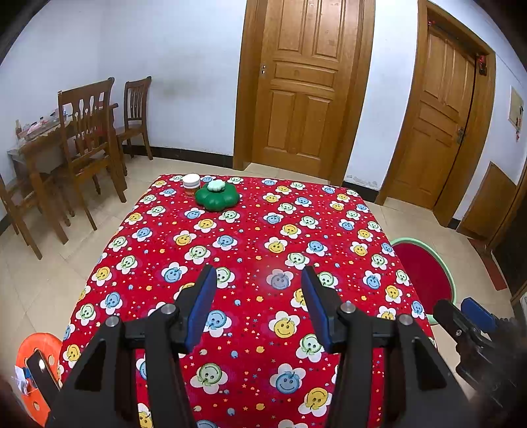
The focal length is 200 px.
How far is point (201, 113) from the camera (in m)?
1.58
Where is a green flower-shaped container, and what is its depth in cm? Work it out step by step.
Location: (226, 198)
Edges: (195, 200), (239, 195)
Size in the image = √((239 − 195)² + (200 − 195)²) = 44 px
Actual size ≈ 9.2 cm
Distance = focal length × actual size ÷ size in the image = 200 × 9.2 ÷ 44 = 41.8 cm
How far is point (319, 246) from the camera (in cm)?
35.0
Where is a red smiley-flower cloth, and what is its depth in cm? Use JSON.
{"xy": [259, 367], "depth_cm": 18.2}
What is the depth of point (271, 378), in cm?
17.1
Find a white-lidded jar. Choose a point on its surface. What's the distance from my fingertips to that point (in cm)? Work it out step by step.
Where the fingertips would meet: pixel (261, 270), depth ≈ 13.1 cm
White-lidded jar: pixel (191, 180), depth ≈ 42.1 cm
Forward = object depth − fingertip depth = 42.1 − 13.1 = 29.0 cm
Right of the fingertips ≈ -15.3 cm
Down from the fingertips ≈ -11.6 cm
Straight-line distance = √(forward² + right² + down²) = √(29.0² + (-15.3)² + (-11.6)²) = 34.8 cm
